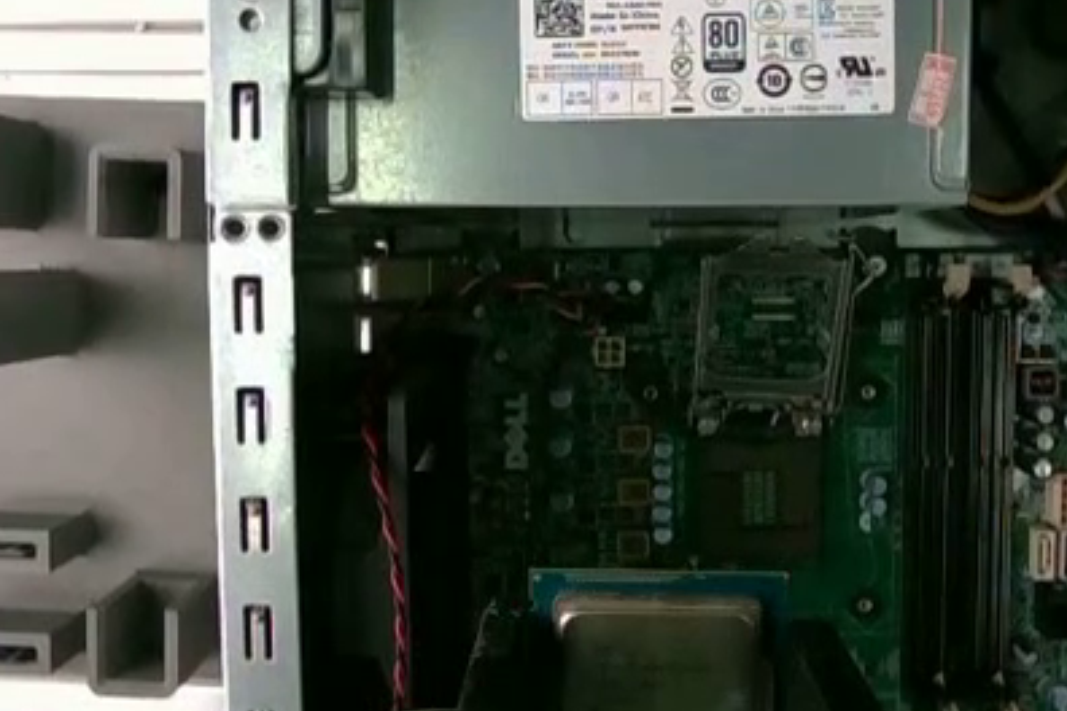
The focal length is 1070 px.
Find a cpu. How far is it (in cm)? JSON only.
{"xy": [656, 696], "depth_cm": 15.6}
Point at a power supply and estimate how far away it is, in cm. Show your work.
Position in the image: (650, 6)
Edges: (392, 13), (965, 13)
Span in pixels = 965 - 392 = 573 px
True span ≈ 11.9 cm
Distance = focal length · true span / span in pixels = 1070 · 11.9 / 573 = 22.2 cm
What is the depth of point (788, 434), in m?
0.37
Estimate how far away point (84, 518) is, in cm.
38.0
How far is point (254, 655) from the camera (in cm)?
21.4
